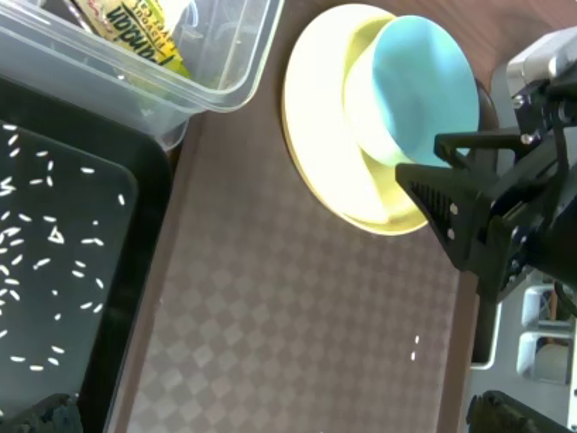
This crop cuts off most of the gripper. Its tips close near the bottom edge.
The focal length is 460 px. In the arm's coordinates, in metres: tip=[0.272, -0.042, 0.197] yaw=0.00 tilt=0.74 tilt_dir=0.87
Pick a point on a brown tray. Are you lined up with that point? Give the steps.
Brown tray: pixel (289, 394)
Spot straight below the gripper: (96, 337)
Error right in the picture ~ 0.135 m
Error up in the picture ~ -0.046 m
Picture right, in the arm's axes = (cos(yaw), sin(yaw)) = (cos(0.00), sin(0.00)) = (1.000, 0.000)
Picture up, in the arm's axes = (-sin(yaw), cos(yaw)) = (0.000, 1.000)
Move = error right * picture right + error up * picture up = 0.135 * (1.000, 0.000) + (-0.046) * (0.000, 1.000) = (0.135, -0.046) m
Target = tip + move = (0.272, -0.042) + (0.135, -0.046) = (0.407, -0.088) m
Distance to move = sqrt(0.135**2 + (-0.046)**2) = 0.143 m
Lined up (within 0.02 m)? 0.143 >= 0.02, so no
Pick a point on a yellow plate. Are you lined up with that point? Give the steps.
Yellow plate: pixel (351, 184)
Spot straight below the gripper: (96, 337)
Error right in the picture ~ 0.187 m
Error up in the picture ~ 0.114 m
Picture right, in the arm's axes = (cos(yaw), sin(yaw)) = (cos(0.00), sin(0.00)) = (1.000, 0.000)
Picture up, in the arm's axes = (-sin(yaw), cos(yaw)) = (0.000, 1.000)
Move = error right * picture right + error up * picture up = 0.187 * (1.000, 0.000) + 0.114 * (0.000, 1.000) = (0.187, 0.114) m
Target = tip + move = (0.272, -0.042) + (0.187, 0.114) = (0.459, 0.072) m
Distance to move = sqrt(0.187**2 + 0.114**2) = 0.219 m
Lined up (within 0.02 m)? 0.219 >= 0.02, so no
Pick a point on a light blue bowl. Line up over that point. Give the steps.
Light blue bowl: pixel (425, 85)
Spot straight below the gripper: (96, 337)
Error right in the picture ~ 0.240 m
Error up in the picture ~ 0.198 m
Picture right, in the arm's axes = (cos(yaw), sin(yaw)) = (cos(0.00), sin(0.00)) = (1.000, 0.000)
Picture up, in the arm's axes = (-sin(yaw), cos(yaw)) = (0.000, 1.000)
Move = error right * picture right + error up * picture up = 0.240 * (1.000, 0.000) + 0.198 * (0.000, 1.000) = (0.240, 0.198) m
Target = tip + move = (0.272, -0.042) + (0.240, 0.198) = (0.512, 0.156) m
Distance to move = sqrt(0.240**2 + 0.198**2) = 0.311 m
Lined up already (within 0.02 m)? 0.311 >= 0.02, so no
